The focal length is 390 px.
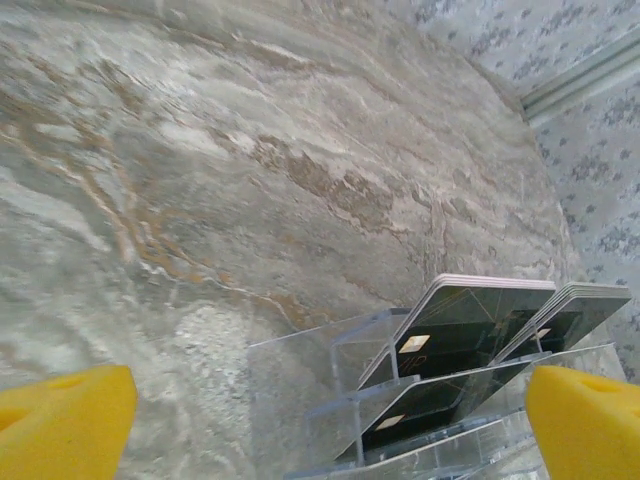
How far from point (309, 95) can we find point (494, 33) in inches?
12.86

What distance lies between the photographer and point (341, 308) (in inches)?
9.54

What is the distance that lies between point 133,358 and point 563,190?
0.641 metres

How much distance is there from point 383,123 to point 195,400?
0.262 m

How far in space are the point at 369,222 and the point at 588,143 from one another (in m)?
0.486

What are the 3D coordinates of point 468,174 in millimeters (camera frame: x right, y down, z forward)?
(148, -68, 404)

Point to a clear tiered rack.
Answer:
(320, 400)

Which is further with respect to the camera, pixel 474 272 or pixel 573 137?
pixel 573 137

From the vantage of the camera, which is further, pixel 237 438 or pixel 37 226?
pixel 237 438

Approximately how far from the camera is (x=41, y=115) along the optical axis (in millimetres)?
172

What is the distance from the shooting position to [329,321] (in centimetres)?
23.3

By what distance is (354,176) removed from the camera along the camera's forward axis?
0.955 ft

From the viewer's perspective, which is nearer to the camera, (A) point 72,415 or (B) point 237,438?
(A) point 72,415

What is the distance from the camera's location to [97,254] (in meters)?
0.168

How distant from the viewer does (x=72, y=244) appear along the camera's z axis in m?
0.163

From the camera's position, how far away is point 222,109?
0.774 ft

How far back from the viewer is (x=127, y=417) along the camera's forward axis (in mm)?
91

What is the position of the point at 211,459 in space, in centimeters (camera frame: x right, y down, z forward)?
(-4.9, 9.5, 16.9)
